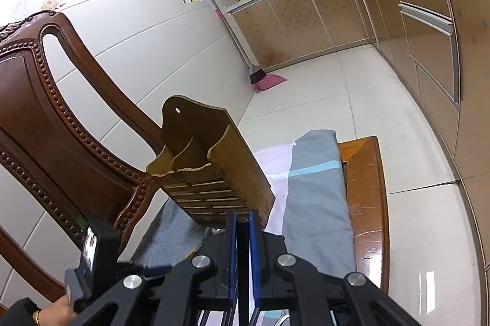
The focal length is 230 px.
Question: Give your best guess for how wide the holder is.
Answer: 6.9 inches

